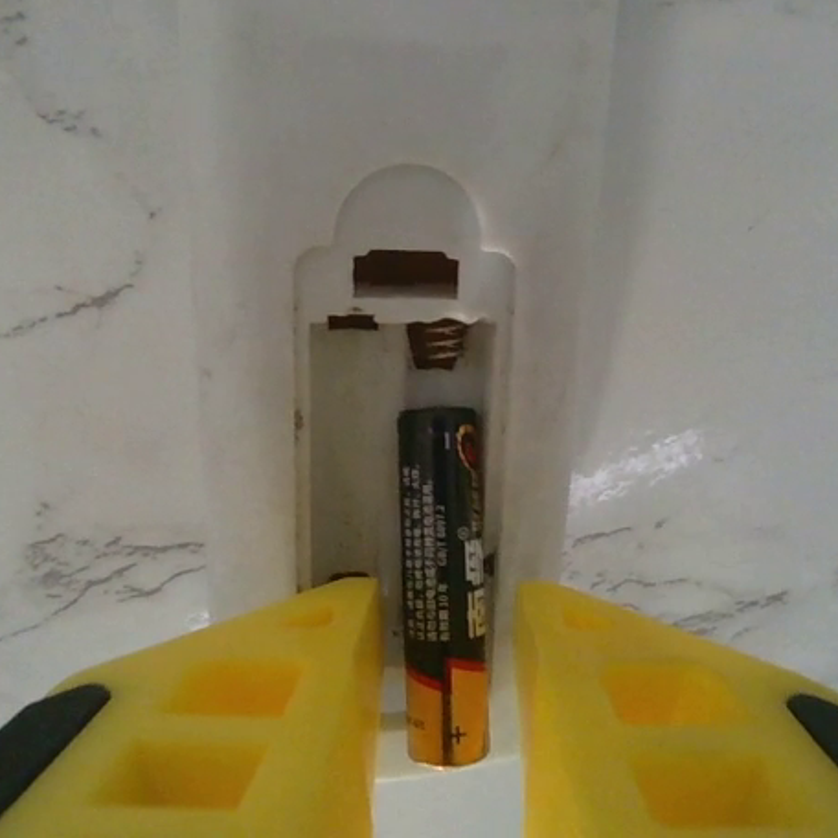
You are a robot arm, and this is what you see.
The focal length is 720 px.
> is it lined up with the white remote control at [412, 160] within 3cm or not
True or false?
false
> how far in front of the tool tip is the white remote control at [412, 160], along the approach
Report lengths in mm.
12mm
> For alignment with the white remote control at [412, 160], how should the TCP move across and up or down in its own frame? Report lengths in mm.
left 5mm, then up 56mm
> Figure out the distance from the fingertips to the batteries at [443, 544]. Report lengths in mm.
13mm
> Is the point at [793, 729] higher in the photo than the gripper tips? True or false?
false
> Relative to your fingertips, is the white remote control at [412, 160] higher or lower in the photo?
higher
